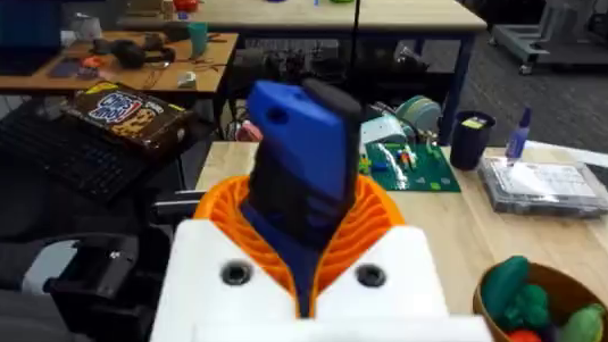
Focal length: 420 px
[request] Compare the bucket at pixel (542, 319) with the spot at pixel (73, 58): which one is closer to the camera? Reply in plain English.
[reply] The bucket at pixel (542, 319) sits closer.
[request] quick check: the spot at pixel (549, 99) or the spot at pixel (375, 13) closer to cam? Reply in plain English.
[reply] The nearer one is the spot at pixel (375, 13).
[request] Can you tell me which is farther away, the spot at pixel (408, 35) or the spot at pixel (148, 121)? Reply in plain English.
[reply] The spot at pixel (408, 35), it's more distant.
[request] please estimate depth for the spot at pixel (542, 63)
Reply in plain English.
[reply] Its depth is about 3.60 m.
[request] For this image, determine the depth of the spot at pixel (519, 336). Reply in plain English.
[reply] The camera is 0.47 m from the spot at pixel (519, 336).
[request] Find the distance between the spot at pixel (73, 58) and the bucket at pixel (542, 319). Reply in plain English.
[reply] It's about 1.69 m.
